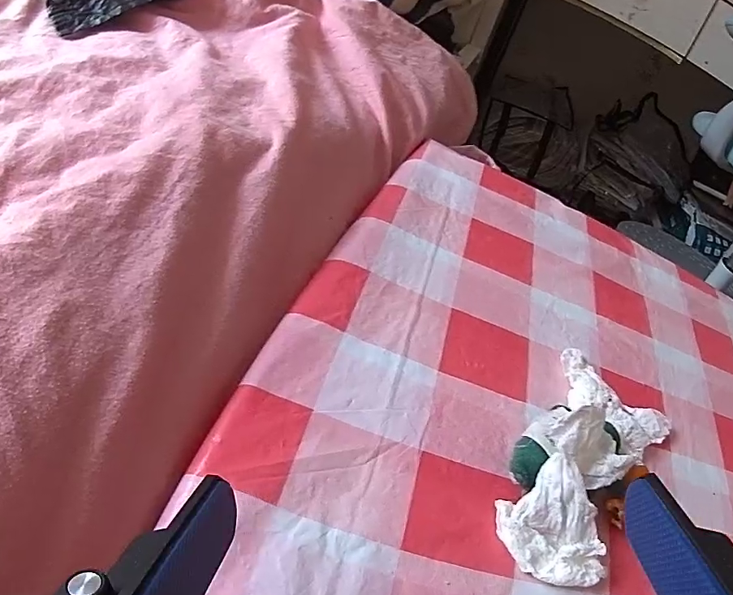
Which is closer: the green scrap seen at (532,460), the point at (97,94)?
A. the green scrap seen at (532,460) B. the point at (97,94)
A
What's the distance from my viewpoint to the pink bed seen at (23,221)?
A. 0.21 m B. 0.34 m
A
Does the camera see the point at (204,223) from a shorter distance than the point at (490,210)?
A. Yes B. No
A
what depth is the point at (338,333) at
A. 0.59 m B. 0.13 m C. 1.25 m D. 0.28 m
D
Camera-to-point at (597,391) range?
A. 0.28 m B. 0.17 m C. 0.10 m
A
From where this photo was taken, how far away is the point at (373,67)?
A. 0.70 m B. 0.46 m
B
